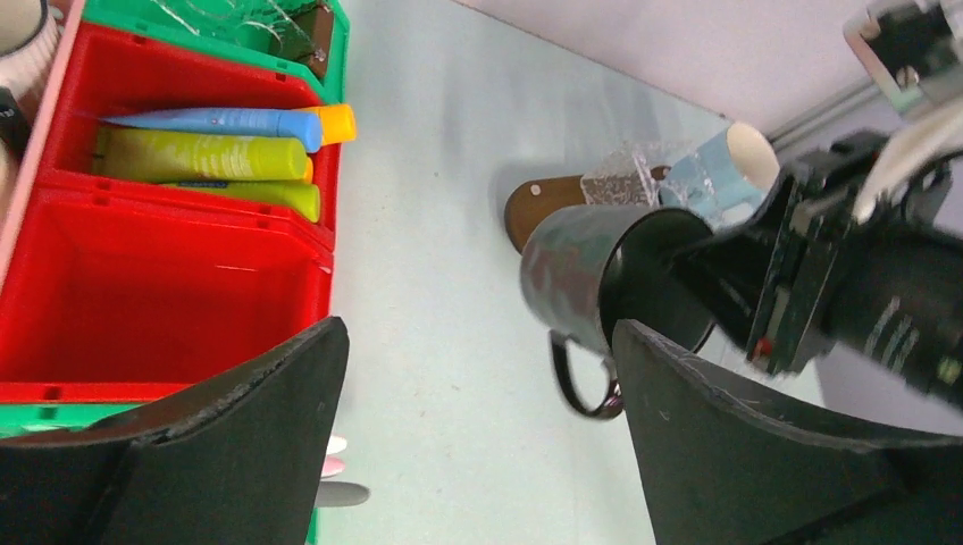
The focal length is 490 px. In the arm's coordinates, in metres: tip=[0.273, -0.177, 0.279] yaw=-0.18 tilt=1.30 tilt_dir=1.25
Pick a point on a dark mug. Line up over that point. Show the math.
Dark mug: pixel (596, 278)
Spot straight below the gripper: (323, 419)
Error right in the picture ≈ 0.086 m
Error up in the picture ≈ 0.049 m
Picture right, in the arm's axes = (cos(yaw), sin(yaw)) = (cos(-0.18), sin(-0.18)) = (0.984, -0.179)
Picture up, in the arm's axes = (-sin(yaw), cos(yaw)) = (0.179, 0.984)
Move = error right · picture right + error up · picture up = 0.086 · (0.984, -0.179) + 0.049 · (0.179, 0.984) = (0.093, 0.033) m
New position = tip + move = (0.273, -0.177) + (0.093, 0.033) = (0.366, -0.144) m
Distance to move = √(0.093² + 0.033²) = 0.099 m
Lined up before moving (within 0.02 m)? 0.099 ≥ 0.02, so no
